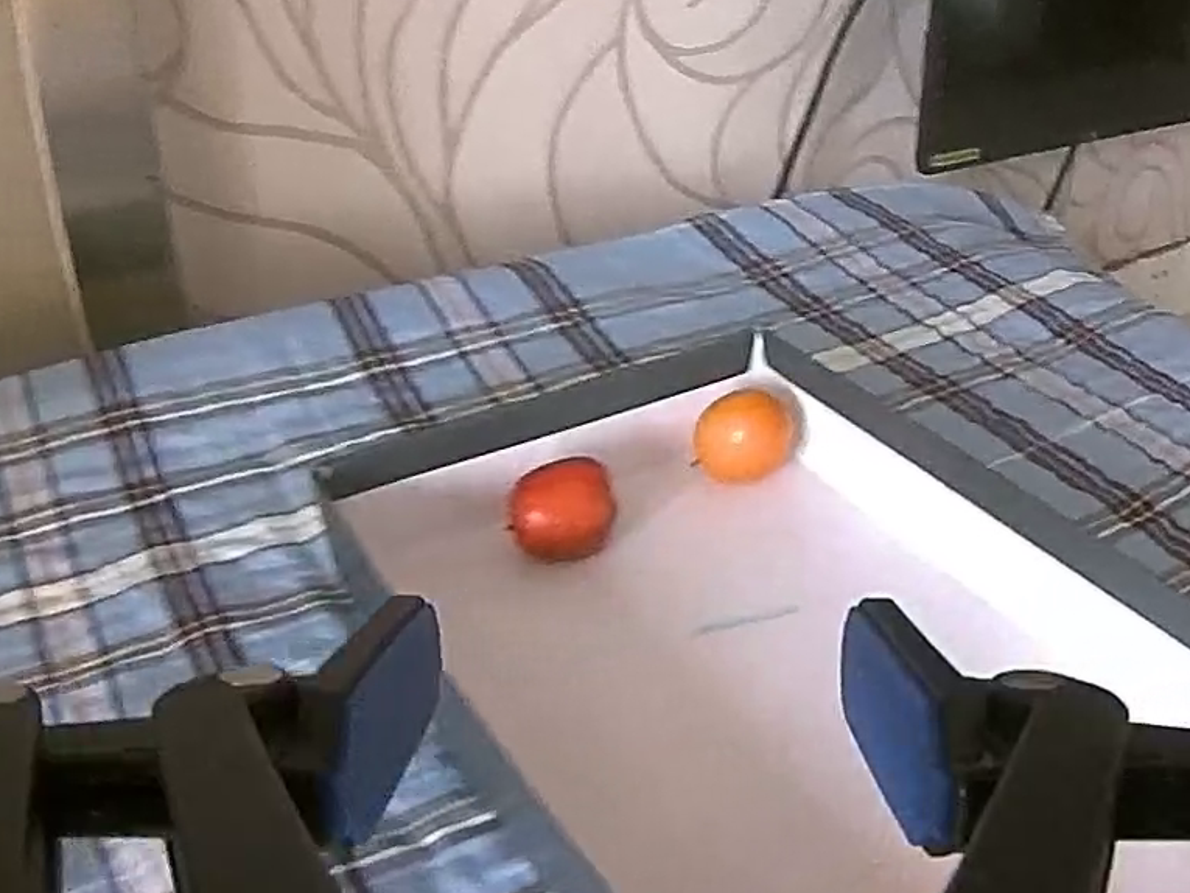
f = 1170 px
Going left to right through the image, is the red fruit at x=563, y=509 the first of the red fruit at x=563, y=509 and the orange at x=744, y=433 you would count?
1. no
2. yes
2

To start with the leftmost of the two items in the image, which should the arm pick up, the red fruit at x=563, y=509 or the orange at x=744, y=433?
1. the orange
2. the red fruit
2

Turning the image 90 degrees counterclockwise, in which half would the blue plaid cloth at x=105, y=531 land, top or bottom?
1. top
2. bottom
2

